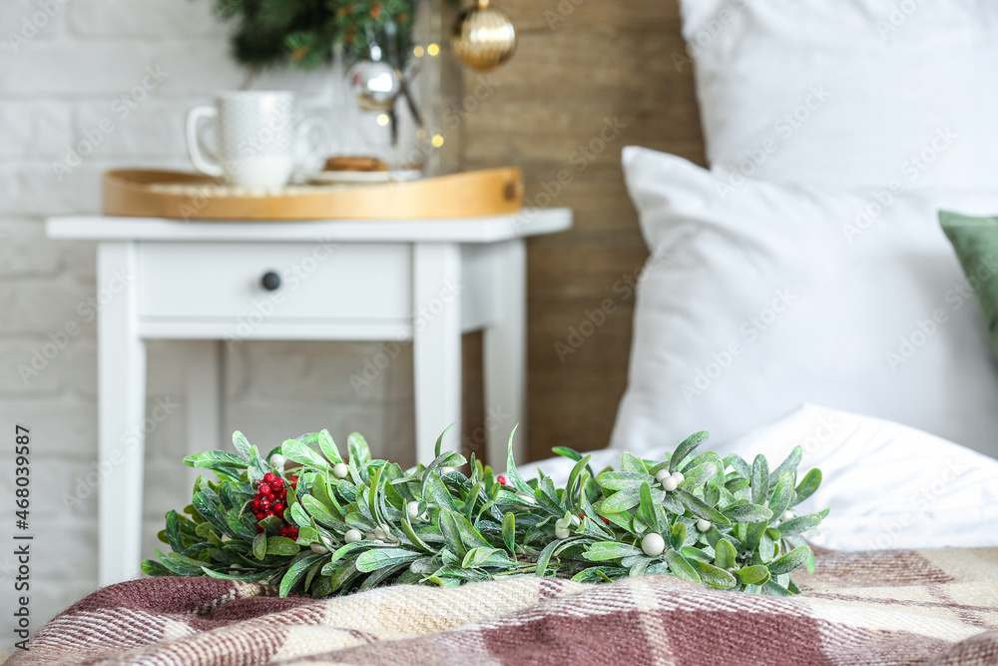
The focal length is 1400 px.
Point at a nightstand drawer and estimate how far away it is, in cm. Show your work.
Position in the image: (293, 281)
Edges: (140, 279), (411, 283)
Size in the image = √((411 - 140)² + (283 - 279)²) = 271 px
Actual size ≈ 24.2 cm
Depth = focal length × actual size / size in the image = 1400 × 24.2 / 271 = 125.0 cm
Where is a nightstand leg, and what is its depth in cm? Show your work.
Position in the image: (121, 413)
Edges: (118, 243), (121, 578)
Size in the image = √((121 - 118)² + (578 - 243)²) = 335 px
Actual size ≈ 30.4 cm
Depth = focal length × actual size / size in the image = 1400 × 30.4 / 335 = 127.0 cm
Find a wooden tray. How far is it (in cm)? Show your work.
Position in the image: (310, 197)
Edges: (104, 197), (520, 197)
Size in the image = 520 - 104 = 416 px
Actual size ≈ 37.2 cm
Depth = focal length × actual size / size in the image = 1400 × 37.2 / 416 = 125.2 cm
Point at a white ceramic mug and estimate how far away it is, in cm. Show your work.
Position in the image: (252, 139)
Edges: (187, 141), (327, 136)
Size in the image = √((327 - 187)² + (141 - 136)²) = 140 px
Actual size ≈ 12.9 cm
Depth = focal length × actual size / size in the image = 1400 × 12.9 / 140 = 129.0 cm
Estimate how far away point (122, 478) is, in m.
1.27
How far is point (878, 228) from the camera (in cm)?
110.5
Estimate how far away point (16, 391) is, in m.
1.61
